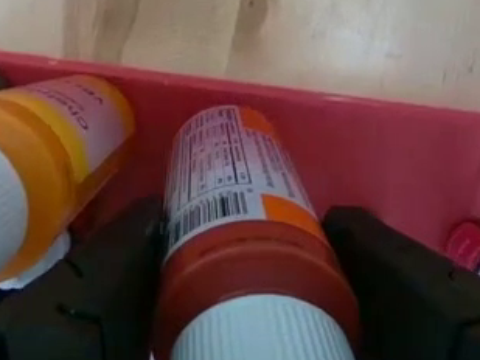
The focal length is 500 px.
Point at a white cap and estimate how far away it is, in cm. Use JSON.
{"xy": [261, 351], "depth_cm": 6.3}
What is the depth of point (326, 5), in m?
0.16
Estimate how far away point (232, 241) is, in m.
0.08
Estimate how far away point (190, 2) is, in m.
0.16
